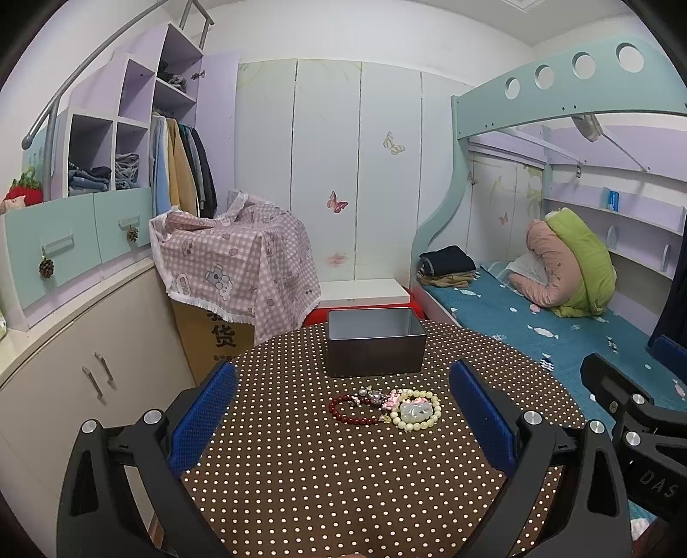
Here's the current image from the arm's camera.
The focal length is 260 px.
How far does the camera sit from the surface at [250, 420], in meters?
0.296 meters.
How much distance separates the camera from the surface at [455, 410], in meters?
0.302 meters.
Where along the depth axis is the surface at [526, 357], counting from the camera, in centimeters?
39.1 centimeters.
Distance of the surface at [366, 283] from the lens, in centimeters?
167.8 centimeters.
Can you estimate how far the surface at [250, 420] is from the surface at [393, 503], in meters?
0.202 meters.
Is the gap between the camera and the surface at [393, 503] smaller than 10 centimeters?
No.
